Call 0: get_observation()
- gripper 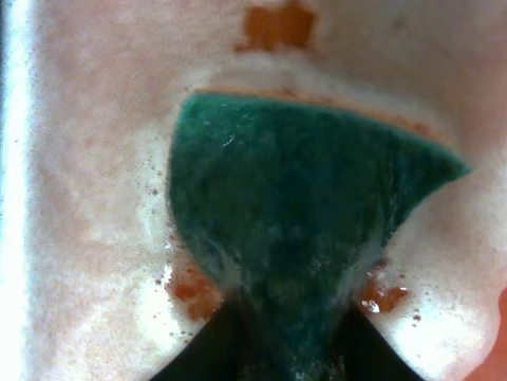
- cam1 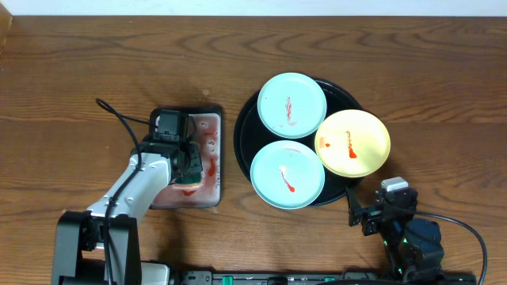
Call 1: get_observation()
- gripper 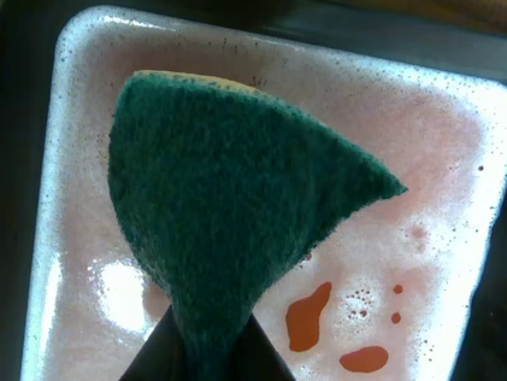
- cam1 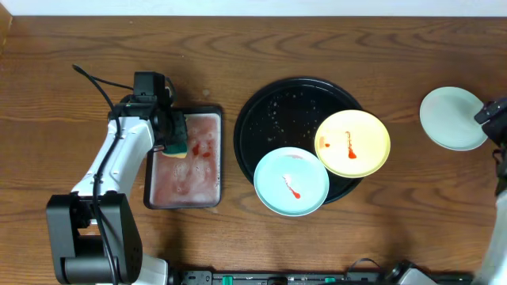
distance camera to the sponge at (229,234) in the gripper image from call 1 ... 0.08 metres.
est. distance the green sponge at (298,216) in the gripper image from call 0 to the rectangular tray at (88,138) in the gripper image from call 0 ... 0.07 metres.
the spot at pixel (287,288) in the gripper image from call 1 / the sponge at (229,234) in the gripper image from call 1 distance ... 0.09 metres.
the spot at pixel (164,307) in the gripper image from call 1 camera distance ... 0.15 metres.
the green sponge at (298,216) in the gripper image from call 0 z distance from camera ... 0.07 metres.
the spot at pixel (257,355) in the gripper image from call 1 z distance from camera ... 0.07 metres.
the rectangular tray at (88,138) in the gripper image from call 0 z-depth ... 0.10 metres.
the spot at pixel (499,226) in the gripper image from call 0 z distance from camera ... 0.09 metres.
